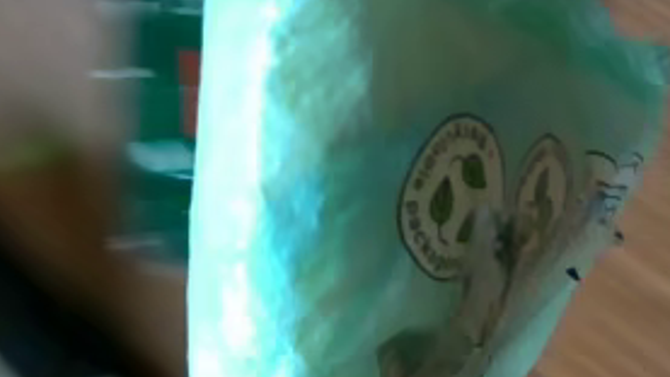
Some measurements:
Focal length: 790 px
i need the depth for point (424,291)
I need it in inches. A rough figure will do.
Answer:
3 in
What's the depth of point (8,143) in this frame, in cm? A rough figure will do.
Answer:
33 cm
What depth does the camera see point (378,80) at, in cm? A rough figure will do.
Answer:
6 cm
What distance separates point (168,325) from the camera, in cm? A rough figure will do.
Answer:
32 cm
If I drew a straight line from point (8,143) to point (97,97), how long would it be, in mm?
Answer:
76 mm
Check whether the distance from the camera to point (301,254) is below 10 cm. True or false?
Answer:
True
